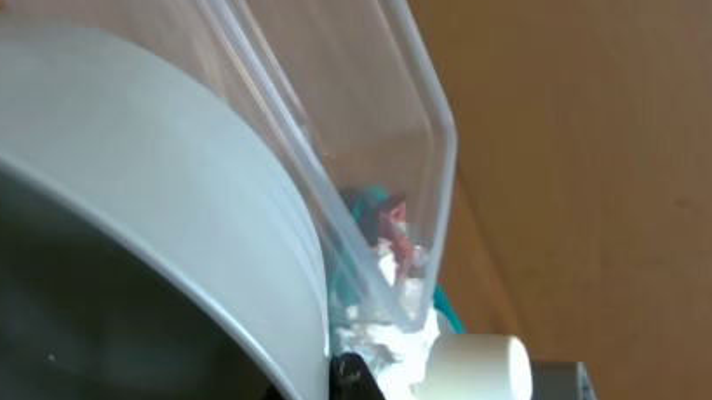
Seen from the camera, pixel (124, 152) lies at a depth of 6.7 centimetres.
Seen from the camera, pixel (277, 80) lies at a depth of 39.0 centimetres.
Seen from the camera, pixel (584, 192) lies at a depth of 73.3 centimetres.
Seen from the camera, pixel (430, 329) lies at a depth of 41.0 centimetres.
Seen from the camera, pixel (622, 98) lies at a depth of 63.8 centimetres.
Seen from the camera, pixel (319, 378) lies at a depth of 7.8 centimetres.
